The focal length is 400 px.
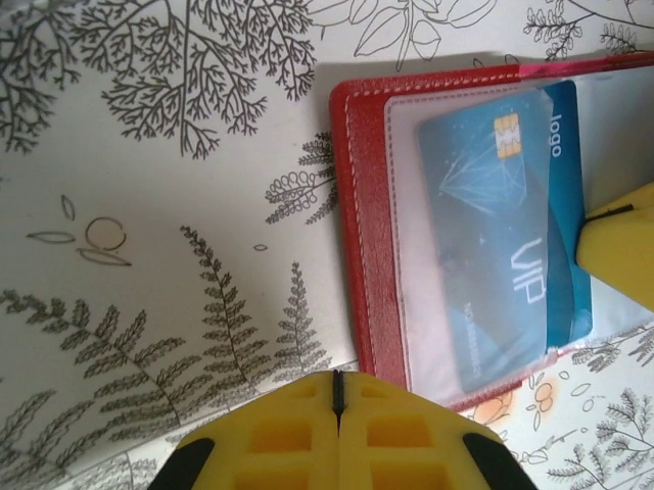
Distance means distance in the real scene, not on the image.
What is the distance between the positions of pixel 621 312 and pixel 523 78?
11.2 centimetres

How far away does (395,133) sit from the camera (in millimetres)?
98

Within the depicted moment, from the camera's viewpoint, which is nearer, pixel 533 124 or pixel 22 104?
pixel 22 104

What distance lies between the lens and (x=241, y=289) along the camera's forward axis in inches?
3.86

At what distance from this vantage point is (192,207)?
9.0 centimetres

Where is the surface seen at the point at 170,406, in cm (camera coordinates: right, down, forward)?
(-3.9, 3.9, 9.7)

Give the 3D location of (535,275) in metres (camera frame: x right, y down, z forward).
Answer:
(0.065, 0.009, 0.125)

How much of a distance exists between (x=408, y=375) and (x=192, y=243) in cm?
7.2

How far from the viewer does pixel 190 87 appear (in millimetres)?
85

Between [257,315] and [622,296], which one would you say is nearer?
[257,315]

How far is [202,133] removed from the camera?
0.288 ft

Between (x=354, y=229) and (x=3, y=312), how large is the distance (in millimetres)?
77

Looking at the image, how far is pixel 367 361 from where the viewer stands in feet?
0.369

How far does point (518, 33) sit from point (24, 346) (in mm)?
150

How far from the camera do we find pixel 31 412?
0.278ft

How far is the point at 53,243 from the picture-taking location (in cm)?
8.0

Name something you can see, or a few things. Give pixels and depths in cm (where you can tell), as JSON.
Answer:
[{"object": "blue credit card", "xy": [500, 236], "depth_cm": 11.6}, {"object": "card holder", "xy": [366, 214], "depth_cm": 10.0}, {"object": "table", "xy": [153, 255], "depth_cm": 8.9}, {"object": "clear pocket", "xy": [429, 337]}]
